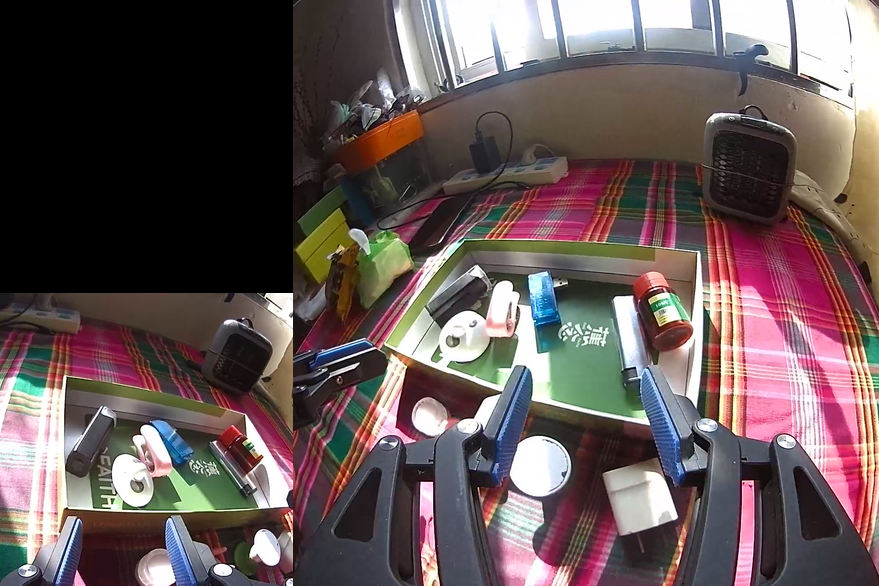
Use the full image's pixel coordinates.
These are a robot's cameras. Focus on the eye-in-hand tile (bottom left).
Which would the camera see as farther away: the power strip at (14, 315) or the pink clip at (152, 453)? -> The power strip
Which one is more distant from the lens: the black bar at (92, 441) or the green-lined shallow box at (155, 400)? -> The green-lined shallow box
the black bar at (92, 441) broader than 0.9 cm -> Yes
